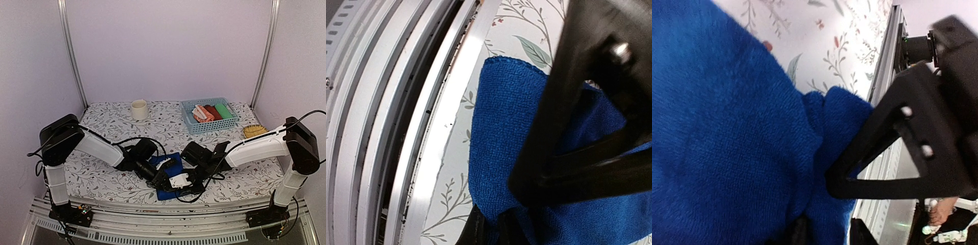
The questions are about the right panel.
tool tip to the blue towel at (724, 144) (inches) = 2.7
